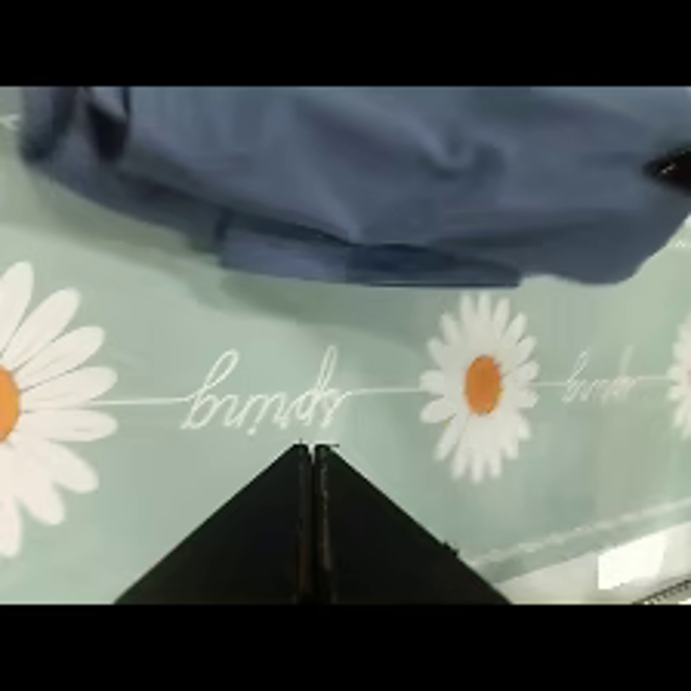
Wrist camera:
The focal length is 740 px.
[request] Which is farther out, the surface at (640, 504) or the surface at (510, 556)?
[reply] The surface at (640, 504)
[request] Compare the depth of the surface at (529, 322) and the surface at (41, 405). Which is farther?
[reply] The surface at (529, 322)
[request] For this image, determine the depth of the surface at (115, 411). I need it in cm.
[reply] 32.3 centimetres
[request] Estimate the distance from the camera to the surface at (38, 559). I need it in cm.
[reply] 30.2 centimetres
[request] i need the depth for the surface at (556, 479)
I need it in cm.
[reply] 53.5 centimetres
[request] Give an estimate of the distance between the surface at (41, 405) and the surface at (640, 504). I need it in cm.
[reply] 49.7 centimetres
